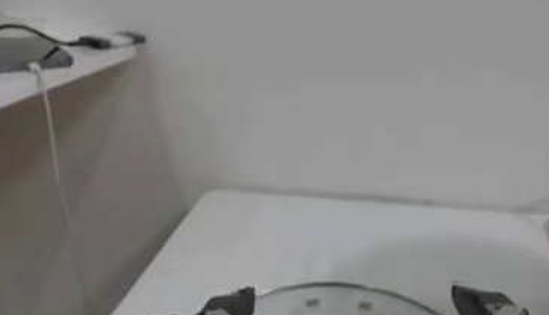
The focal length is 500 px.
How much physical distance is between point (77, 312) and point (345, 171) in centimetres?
55.7

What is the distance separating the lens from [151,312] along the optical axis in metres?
0.502

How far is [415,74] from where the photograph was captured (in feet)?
2.172

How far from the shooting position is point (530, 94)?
2.089 feet

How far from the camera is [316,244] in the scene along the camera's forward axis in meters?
0.615

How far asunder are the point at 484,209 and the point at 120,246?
58.6 cm

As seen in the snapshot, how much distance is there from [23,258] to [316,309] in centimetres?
62.9

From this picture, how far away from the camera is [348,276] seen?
55.0cm

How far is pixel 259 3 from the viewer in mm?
679

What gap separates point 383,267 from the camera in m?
0.563

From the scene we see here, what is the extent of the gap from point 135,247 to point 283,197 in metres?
0.281

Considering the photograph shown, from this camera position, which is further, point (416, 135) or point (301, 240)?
point (416, 135)

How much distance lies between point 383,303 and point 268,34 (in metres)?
0.388

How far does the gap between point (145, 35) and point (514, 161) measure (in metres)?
0.546

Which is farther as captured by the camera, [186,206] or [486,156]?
[186,206]

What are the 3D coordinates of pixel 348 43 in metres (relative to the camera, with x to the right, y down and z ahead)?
(0.100, -0.152, 0.669)

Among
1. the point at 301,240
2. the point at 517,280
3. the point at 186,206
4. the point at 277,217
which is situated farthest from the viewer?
the point at 186,206

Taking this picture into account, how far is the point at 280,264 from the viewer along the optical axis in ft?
1.896

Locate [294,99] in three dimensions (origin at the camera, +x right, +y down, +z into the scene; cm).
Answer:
(3.0, -8.1, 71.0)

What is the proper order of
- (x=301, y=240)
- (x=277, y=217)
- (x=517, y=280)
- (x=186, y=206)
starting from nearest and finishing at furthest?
(x=517, y=280) < (x=301, y=240) < (x=277, y=217) < (x=186, y=206)

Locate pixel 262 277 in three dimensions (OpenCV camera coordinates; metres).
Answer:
(-0.012, 0.134, 0.553)

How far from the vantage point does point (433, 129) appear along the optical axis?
680 millimetres

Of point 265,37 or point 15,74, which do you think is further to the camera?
point 265,37
